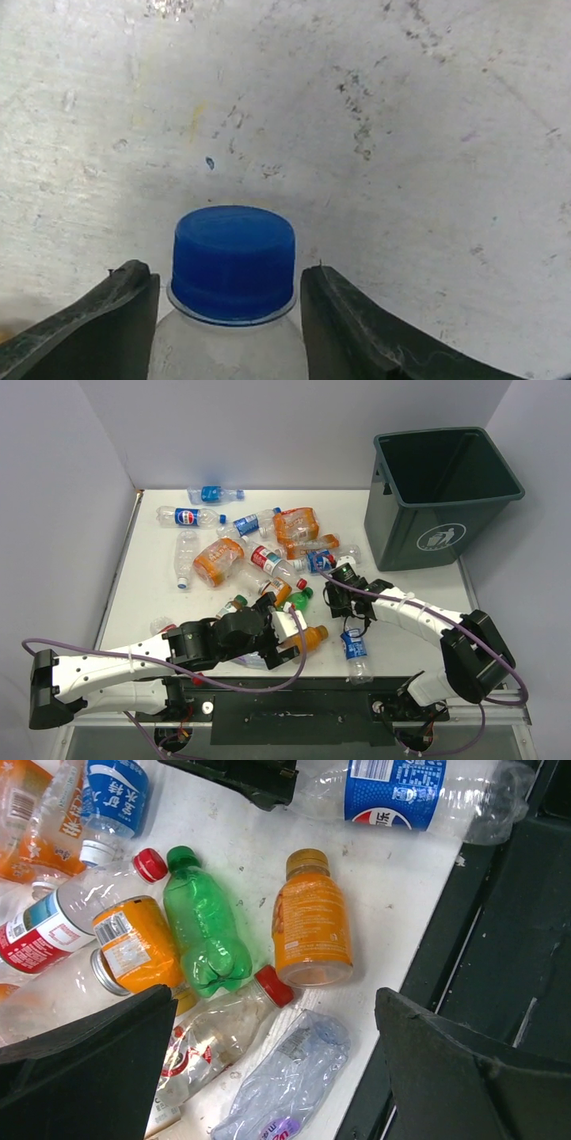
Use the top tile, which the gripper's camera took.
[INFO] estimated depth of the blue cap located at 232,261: 12.9 centimeters
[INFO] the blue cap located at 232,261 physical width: 3.1 centimeters
